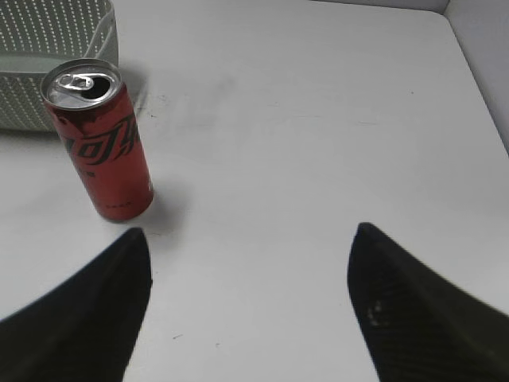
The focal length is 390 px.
Is the red cola can @ column 83, row 91 at a distance of less than 11 centimeters from the tips of the gripper fingers?
(1) No
(2) Yes
-> 1
